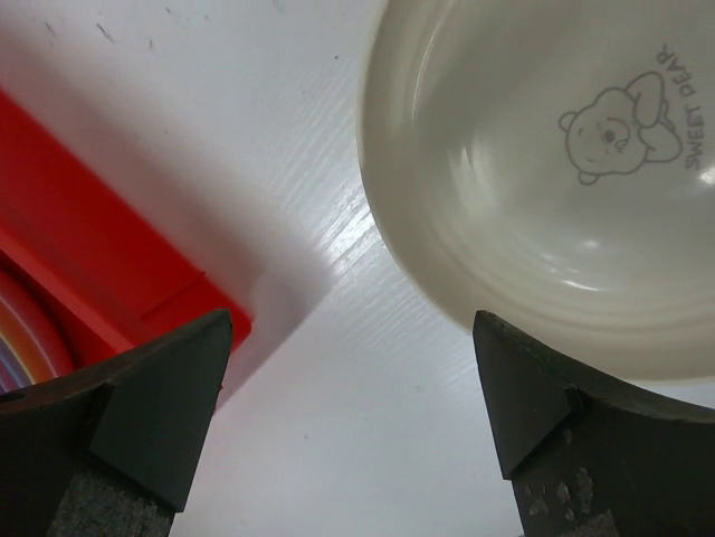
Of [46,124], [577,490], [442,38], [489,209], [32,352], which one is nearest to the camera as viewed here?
[577,490]

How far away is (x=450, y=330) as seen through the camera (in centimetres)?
22.8

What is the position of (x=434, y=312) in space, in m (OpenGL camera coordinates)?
(0.034, -0.024, -0.227)

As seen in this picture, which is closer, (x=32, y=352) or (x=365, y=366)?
(x=365, y=366)

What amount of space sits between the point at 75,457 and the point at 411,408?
20.9cm

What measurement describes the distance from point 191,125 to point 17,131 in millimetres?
106

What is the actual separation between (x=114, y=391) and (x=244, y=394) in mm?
233

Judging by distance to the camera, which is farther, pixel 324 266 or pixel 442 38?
pixel 324 266

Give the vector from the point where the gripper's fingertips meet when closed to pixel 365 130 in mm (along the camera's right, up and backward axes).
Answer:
(5, 73, -27)

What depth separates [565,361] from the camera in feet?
0.322

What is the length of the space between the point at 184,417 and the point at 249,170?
0.145 m

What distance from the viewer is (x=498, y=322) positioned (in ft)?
0.426

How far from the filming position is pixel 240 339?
0.256 meters

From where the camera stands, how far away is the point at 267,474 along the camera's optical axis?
33.4cm

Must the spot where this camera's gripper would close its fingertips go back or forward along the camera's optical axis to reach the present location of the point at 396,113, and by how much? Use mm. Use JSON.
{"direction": "forward", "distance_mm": 31}

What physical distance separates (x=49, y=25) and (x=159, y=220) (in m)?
0.114

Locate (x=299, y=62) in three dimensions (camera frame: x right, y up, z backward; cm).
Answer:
(-3.0, 9.1, -19.5)

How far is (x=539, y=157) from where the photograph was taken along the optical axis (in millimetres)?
177

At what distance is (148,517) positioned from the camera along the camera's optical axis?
0.096m

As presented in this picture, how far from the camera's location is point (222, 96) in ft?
0.704

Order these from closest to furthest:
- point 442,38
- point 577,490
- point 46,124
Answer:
point 577,490 → point 442,38 → point 46,124

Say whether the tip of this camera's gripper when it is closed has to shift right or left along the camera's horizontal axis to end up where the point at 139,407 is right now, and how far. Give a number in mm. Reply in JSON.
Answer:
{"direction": "left", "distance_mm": 42}

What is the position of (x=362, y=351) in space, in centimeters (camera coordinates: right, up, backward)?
(-0.3, -5.0, -25.3)

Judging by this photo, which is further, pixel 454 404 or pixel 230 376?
pixel 230 376

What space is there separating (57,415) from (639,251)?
19.6cm

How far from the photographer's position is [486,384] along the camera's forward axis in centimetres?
13.4

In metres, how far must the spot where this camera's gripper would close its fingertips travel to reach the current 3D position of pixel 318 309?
0.104
